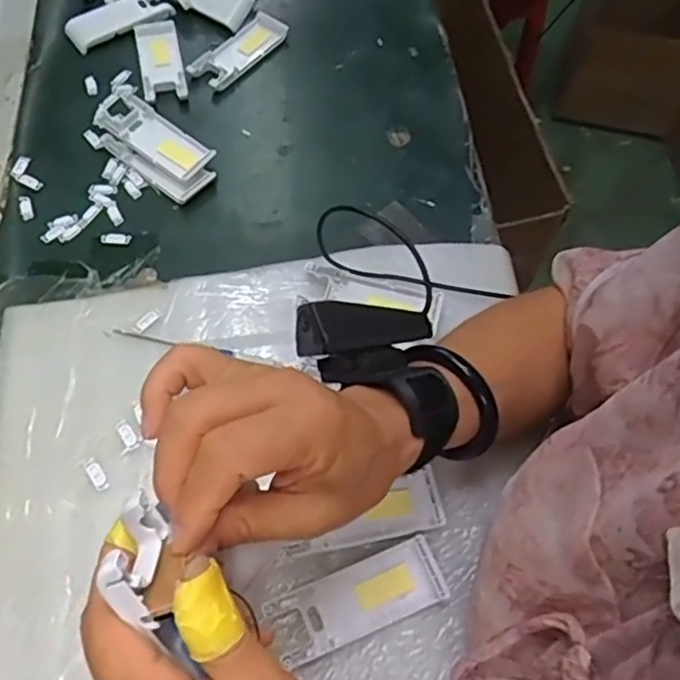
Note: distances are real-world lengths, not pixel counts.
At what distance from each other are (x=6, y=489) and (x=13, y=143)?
1.025 ft

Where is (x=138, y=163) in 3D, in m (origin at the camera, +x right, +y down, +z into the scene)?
(-0.172, -0.151, 0.554)

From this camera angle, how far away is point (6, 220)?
52.1cm

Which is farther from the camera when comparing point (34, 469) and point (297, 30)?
point (297, 30)

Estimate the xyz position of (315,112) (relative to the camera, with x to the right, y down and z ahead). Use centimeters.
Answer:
(-2.3, -20.7, 59.8)

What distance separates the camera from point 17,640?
1.231 ft

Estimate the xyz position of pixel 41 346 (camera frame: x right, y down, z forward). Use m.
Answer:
(-0.215, 0.005, 0.466)

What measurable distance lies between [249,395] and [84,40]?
1.725ft

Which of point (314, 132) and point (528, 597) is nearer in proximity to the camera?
point (528, 597)

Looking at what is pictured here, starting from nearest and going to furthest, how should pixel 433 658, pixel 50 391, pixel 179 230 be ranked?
pixel 433 658 < pixel 50 391 < pixel 179 230

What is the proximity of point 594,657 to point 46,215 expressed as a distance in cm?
48.9

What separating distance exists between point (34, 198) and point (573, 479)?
1.523ft

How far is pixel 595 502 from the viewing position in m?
0.296

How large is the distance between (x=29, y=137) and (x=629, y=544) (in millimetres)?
549

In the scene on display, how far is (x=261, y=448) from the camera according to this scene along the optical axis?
9.35 inches

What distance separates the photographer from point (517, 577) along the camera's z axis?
332mm

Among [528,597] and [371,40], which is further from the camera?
[371,40]

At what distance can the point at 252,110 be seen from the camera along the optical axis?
0.601 meters

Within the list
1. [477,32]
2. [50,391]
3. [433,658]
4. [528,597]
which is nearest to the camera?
[528,597]

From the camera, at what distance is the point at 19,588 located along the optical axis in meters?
0.386

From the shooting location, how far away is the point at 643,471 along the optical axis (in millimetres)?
278

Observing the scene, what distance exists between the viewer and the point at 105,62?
2.029 feet

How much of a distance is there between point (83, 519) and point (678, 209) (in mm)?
1553
